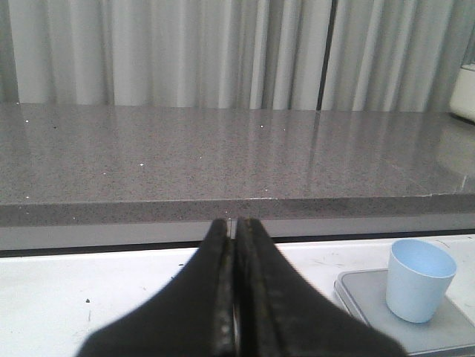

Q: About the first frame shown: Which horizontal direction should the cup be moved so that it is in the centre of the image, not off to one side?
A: left
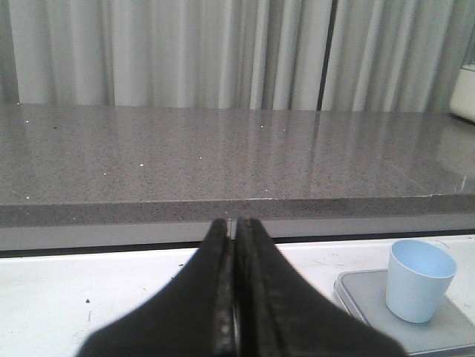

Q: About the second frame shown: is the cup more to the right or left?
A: right
